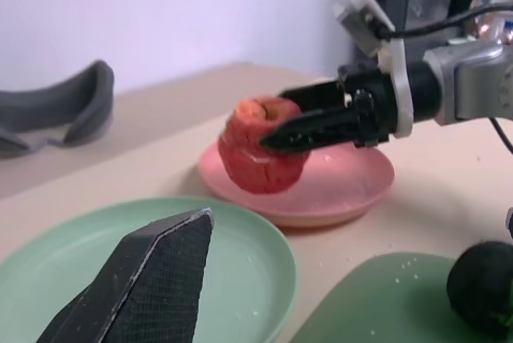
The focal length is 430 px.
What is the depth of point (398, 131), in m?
0.331
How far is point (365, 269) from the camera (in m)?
0.315
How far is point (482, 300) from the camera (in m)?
0.243
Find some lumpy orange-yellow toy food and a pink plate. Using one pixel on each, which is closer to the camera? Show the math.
Lumpy orange-yellow toy food: pixel (261, 171), depth ≈ 34.5 cm
Pink plate: pixel (345, 179), depth ≈ 43.3 cm
Depths: 34.5 < 43.3
Answer: lumpy orange-yellow toy food
